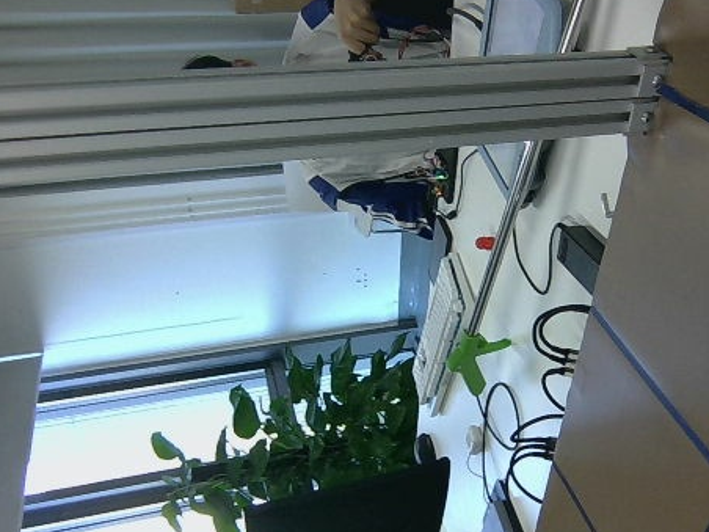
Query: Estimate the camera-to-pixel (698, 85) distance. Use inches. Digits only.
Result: 21.2
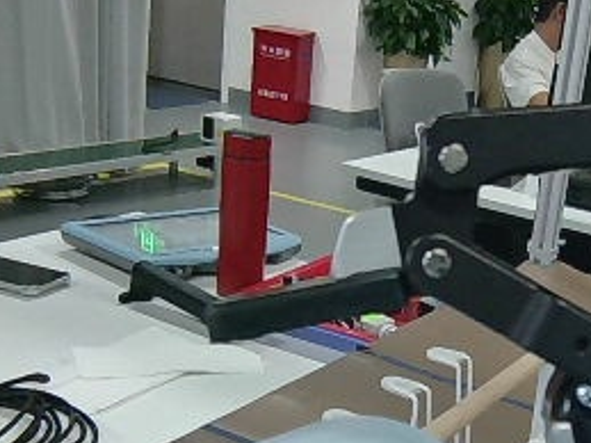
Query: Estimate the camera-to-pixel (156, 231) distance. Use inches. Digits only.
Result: 63.6
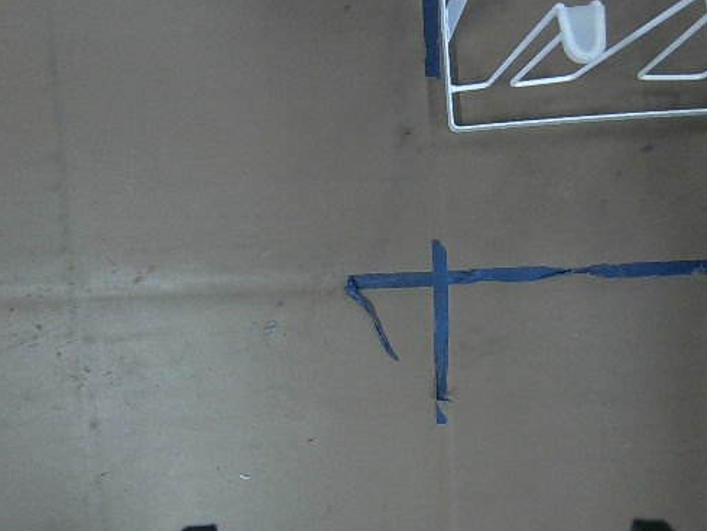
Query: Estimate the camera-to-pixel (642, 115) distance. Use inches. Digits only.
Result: 17.9
